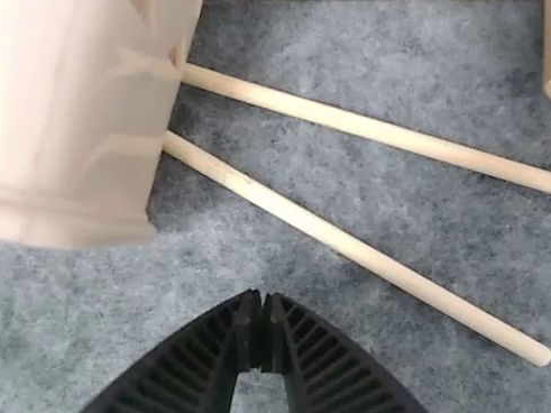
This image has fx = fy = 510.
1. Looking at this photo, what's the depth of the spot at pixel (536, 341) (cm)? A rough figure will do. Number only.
13
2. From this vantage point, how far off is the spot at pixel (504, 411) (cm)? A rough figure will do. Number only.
13
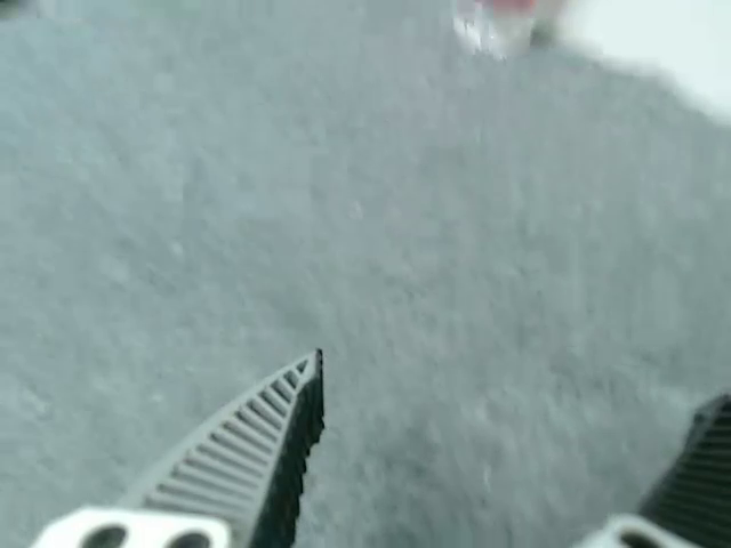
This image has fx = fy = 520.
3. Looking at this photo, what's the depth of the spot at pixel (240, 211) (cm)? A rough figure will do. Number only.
23
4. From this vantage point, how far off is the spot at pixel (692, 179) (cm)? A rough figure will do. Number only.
30
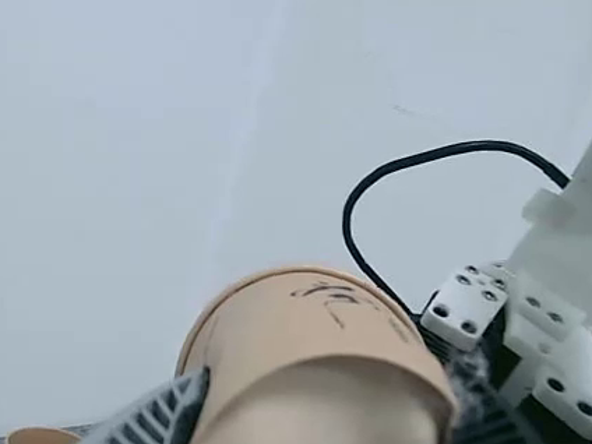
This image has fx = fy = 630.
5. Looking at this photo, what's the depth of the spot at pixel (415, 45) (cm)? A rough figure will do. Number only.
78
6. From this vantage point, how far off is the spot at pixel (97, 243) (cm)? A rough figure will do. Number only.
68
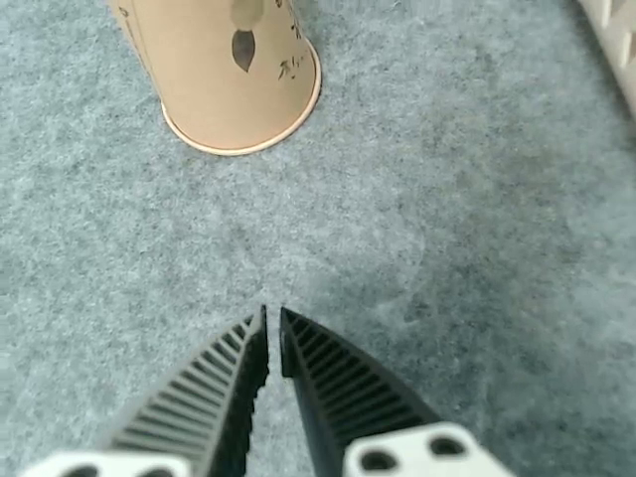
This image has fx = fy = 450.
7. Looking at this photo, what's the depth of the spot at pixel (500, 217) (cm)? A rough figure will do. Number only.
15
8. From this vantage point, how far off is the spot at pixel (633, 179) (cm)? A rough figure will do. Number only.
15
